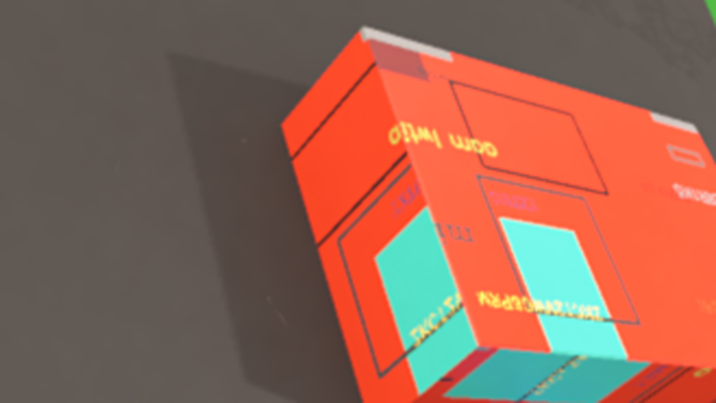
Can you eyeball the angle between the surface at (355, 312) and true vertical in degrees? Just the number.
0

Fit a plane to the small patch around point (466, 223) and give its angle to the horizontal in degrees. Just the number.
0

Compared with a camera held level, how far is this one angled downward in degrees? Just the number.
37

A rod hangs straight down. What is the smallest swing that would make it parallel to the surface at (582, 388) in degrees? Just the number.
0

